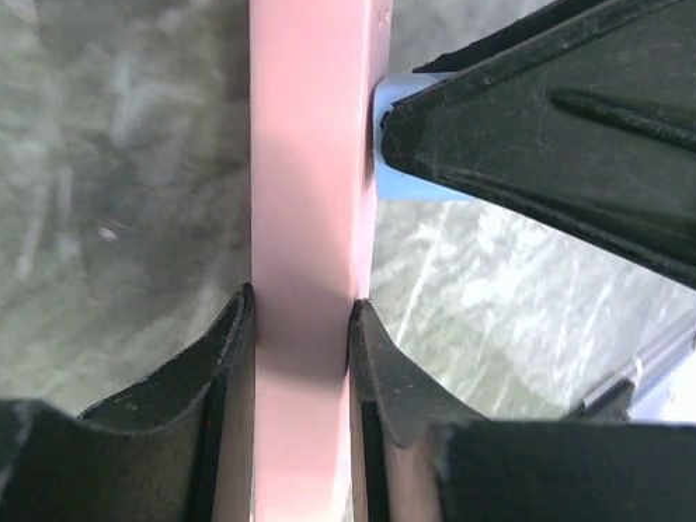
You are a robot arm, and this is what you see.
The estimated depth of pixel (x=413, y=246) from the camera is 23.1 cm.
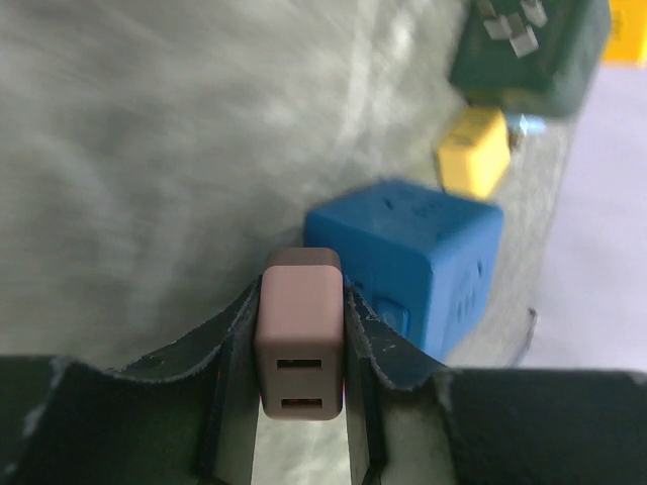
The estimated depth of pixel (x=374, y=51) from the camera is 16.1 cm.
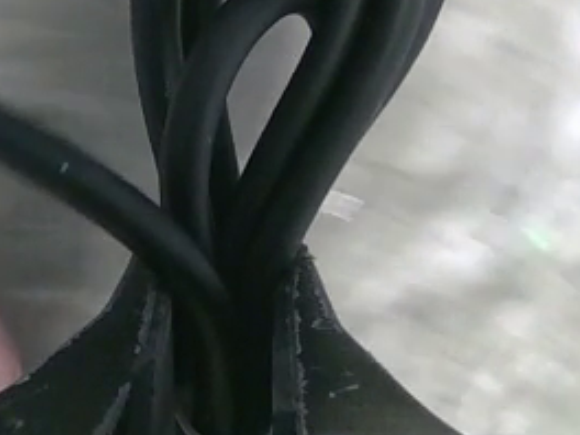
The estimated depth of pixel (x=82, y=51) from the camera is 15.9 cm.
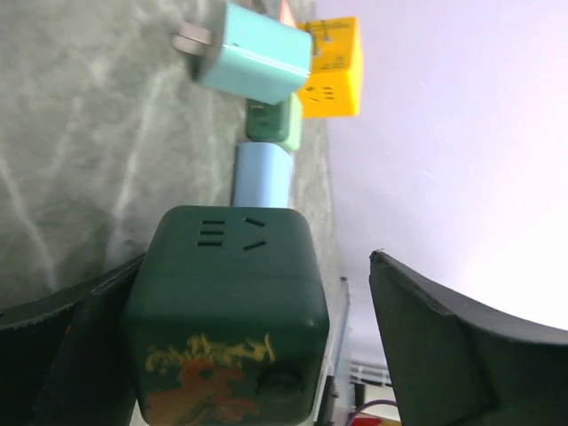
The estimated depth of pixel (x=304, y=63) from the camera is 16.8 cm.
